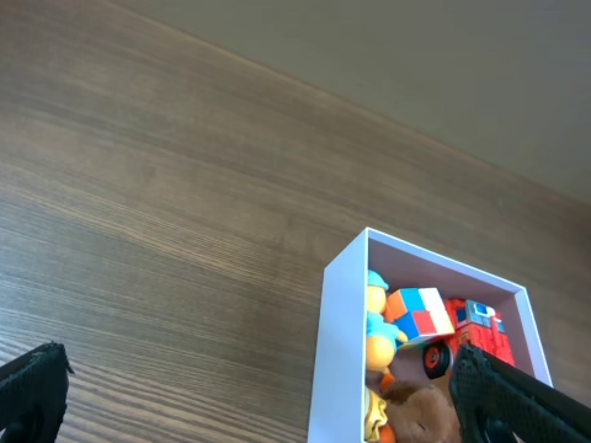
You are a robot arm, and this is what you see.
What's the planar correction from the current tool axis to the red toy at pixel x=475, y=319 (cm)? 21.3 centimeters to the right, 18.8 centimeters down
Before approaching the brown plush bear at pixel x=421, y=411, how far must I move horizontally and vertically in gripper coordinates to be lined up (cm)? 13.2 centimeters to the right, 21.2 centimeters down
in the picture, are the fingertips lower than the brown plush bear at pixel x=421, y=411 no
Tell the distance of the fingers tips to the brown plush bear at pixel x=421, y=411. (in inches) 11.5 inches
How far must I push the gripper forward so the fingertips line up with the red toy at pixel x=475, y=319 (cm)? 24.3 centimeters
